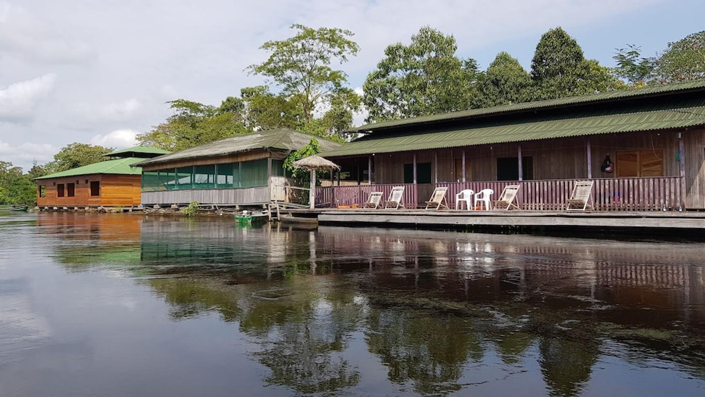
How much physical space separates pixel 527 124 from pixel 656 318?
15448mm

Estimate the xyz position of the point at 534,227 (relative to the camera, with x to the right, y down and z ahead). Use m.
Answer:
(6.10, 0.96, 16.88)

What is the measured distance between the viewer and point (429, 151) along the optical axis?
21797mm

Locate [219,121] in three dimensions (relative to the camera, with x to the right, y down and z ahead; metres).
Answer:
(-12.83, -7.42, 48.53)

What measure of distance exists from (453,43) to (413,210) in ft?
75.7

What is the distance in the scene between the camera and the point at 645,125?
48.6 ft

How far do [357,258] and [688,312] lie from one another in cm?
598

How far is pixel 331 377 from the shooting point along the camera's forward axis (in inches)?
142

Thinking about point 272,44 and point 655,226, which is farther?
point 272,44

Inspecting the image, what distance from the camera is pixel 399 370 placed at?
3723 mm

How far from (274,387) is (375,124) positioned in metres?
22.4

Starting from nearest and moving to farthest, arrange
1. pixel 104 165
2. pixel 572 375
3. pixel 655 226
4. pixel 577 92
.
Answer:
pixel 572 375, pixel 655 226, pixel 577 92, pixel 104 165

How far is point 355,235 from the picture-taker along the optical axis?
52.3 feet

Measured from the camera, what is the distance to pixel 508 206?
1695 cm

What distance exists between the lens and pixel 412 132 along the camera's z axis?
78.8 ft

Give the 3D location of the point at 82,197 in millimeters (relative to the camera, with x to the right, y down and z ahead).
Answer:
(-24299, -70, 45469)

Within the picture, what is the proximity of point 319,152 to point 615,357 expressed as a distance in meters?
21.9

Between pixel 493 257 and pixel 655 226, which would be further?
pixel 655 226

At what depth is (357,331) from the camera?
478 cm

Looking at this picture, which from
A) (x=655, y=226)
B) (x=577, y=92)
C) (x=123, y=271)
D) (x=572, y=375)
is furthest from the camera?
(x=577, y=92)

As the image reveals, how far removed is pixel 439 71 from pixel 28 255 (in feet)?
103

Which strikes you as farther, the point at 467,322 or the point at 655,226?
the point at 655,226

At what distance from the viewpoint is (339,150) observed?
23922mm
